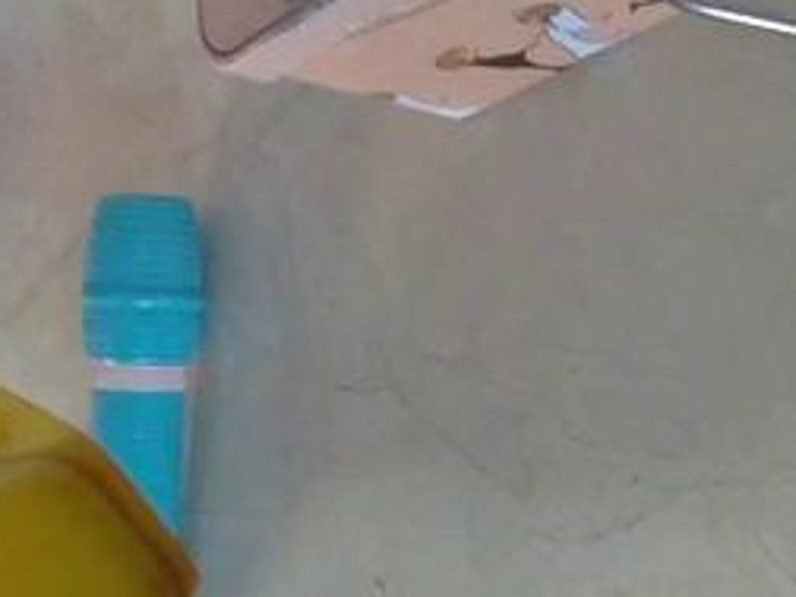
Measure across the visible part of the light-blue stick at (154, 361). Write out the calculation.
Real size ≈ 3.8 cm
Edge pixels: (90, 361), (197, 361)
Apparent size = 197 − 90 = 107 px
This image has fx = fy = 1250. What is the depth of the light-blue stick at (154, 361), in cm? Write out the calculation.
Depth = focal length × real size ÷ apparent size = 1250 × 3.8 ÷ 107 = 44.4 cm
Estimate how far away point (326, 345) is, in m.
0.408
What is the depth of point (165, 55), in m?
0.505
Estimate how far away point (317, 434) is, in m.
0.408
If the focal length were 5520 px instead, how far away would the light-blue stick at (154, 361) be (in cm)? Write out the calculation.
Depth = focal length × real size ÷ apparent size = 5520 × 3.8 ÷ 107 = 196.0 cm
